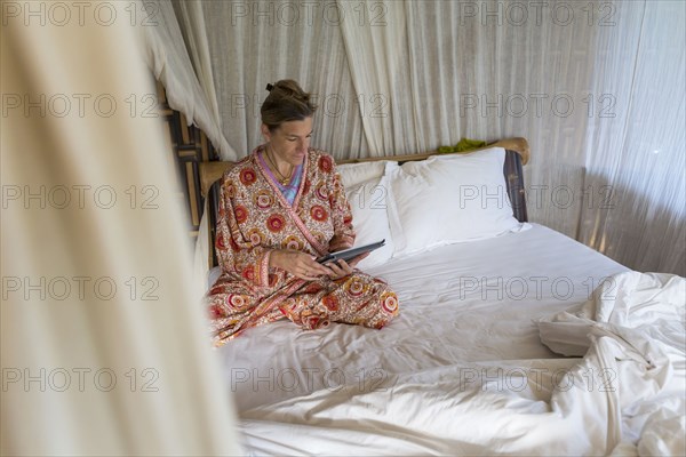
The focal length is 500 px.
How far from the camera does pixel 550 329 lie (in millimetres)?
1561

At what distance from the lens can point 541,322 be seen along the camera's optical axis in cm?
162

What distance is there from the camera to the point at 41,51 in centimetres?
23

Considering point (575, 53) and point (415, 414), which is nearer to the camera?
point (415, 414)

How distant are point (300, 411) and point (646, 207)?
2287 millimetres

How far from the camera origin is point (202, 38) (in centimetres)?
226

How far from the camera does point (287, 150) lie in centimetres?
188

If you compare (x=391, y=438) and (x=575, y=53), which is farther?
(x=575, y=53)

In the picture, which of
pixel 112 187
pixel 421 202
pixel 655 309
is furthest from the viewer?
pixel 421 202

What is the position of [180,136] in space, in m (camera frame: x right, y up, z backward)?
(-0.82, 0.46, -2.53)

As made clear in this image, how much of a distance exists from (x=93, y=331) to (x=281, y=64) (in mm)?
2368

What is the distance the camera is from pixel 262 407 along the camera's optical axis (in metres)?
1.23

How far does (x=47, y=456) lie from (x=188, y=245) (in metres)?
0.14

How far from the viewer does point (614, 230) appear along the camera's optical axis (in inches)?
115

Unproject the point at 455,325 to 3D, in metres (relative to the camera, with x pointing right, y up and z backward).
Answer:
(0.40, -0.34, -1.79)

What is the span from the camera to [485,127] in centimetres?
285

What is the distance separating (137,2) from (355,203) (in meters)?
2.07

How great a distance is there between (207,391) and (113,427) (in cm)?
6

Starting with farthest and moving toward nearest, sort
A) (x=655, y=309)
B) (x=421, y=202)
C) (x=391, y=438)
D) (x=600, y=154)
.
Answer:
(x=600, y=154), (x=421, y=202), (x=655, y=309), (x=391, y=438)

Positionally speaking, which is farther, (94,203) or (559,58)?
(559,58)

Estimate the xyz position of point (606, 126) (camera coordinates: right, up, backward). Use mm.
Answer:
(1493, 580, -2848)

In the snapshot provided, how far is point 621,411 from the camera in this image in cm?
115

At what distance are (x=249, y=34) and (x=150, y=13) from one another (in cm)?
56
